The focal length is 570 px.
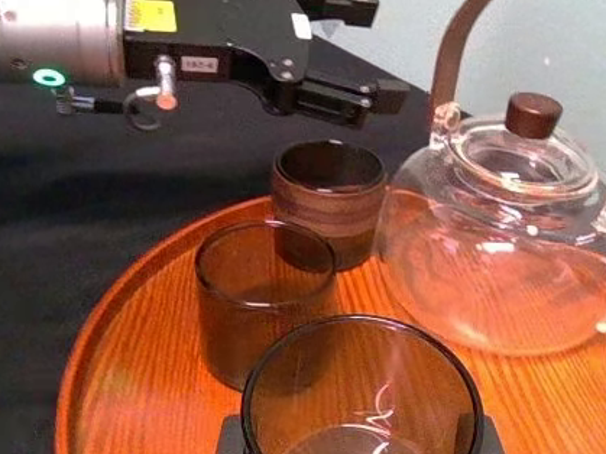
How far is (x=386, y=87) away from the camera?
0.309 meters

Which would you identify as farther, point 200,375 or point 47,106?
point 47,106

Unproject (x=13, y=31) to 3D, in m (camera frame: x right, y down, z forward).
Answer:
(-0.135, -0.091, 0.279)

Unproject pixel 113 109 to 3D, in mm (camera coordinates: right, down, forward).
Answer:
(-109, -67, 340)

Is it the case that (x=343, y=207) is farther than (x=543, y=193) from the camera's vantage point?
Yes

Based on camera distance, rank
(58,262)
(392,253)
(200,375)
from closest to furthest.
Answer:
1. (200,375)
2. (392,253)
3. (58,262)

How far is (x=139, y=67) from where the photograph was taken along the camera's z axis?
0.304 meters

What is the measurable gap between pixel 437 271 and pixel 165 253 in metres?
0.165

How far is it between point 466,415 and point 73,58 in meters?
0.246

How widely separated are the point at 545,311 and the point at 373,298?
10.0cm

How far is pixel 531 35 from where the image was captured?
51.7 centimetres

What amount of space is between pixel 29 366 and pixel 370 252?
0.202 m

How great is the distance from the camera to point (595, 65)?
470 mm

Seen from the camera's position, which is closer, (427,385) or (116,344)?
(427,385)

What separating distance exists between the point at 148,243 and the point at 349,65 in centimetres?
42.5

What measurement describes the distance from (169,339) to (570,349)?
218 mm

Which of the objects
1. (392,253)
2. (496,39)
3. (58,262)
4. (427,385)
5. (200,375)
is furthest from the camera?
(496,39)

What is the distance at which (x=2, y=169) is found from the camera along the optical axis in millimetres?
457

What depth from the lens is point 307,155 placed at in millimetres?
372

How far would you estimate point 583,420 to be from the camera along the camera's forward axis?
0.860 feet

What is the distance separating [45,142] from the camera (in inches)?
19.75

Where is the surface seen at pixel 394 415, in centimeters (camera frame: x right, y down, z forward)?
(3.2, 6.7, 19.7)

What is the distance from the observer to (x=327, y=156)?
1.231 ft
